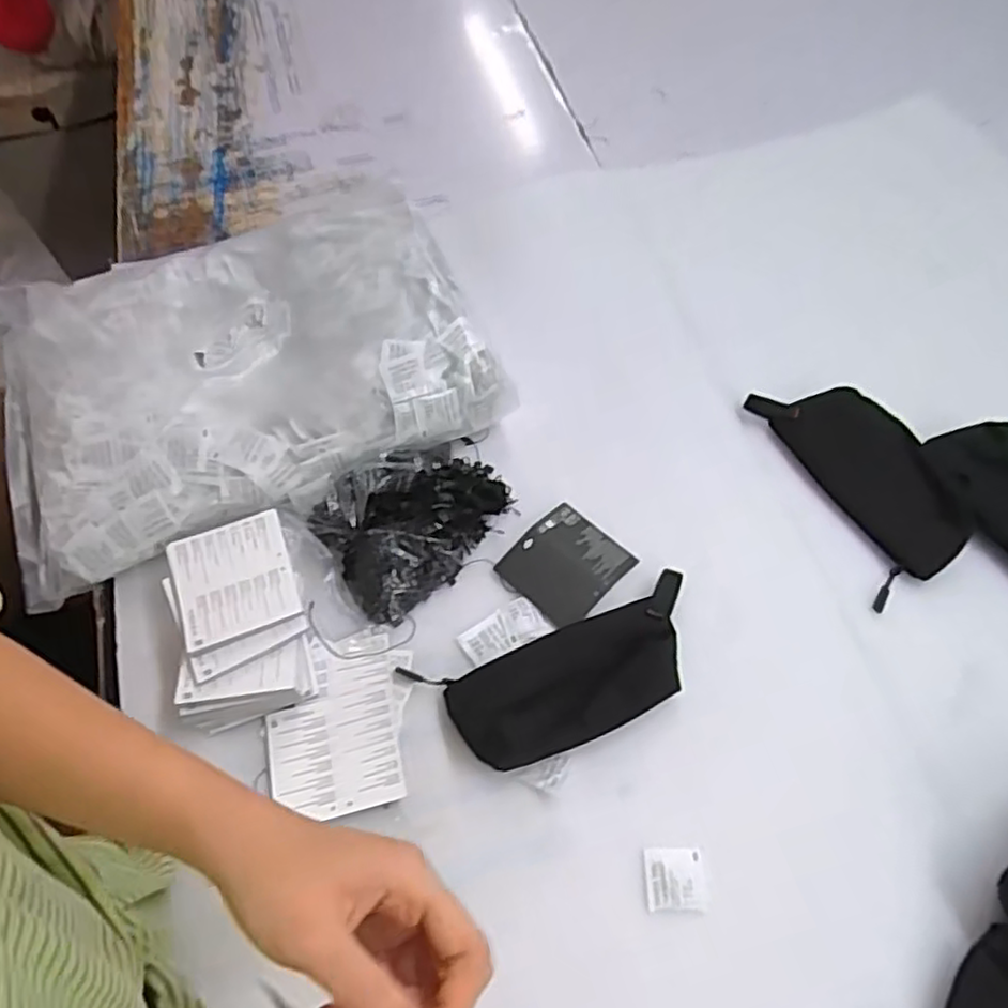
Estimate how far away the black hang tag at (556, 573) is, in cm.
63.1
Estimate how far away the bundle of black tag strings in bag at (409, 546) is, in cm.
63.4
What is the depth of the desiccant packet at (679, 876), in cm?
51.1
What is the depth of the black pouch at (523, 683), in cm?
57.7
